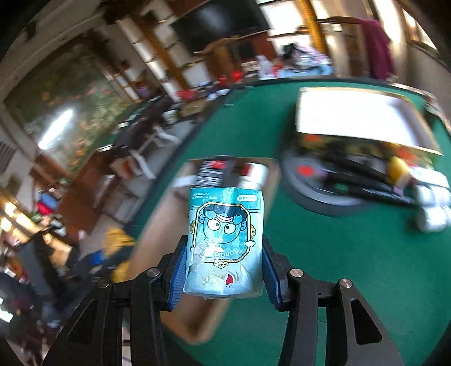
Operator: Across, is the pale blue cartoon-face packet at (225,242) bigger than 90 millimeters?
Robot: No
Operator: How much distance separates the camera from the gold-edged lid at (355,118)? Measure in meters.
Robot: Roughly 0.263 meters
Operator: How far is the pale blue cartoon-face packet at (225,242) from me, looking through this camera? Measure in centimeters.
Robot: Roughly 10.5 centimeters
